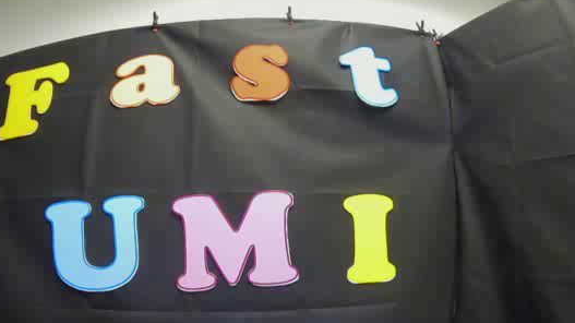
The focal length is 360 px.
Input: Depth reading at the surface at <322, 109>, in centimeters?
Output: roughly 117.7 cm
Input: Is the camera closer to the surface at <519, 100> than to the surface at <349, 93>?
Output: yes
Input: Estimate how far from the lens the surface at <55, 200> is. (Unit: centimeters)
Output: roughly 95.1 cm
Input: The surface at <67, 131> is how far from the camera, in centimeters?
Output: roughly 103.1 cm
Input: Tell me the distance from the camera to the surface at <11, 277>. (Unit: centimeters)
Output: roughly 84.2 cm
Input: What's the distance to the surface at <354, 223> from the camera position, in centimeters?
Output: roughly 106.0 cm
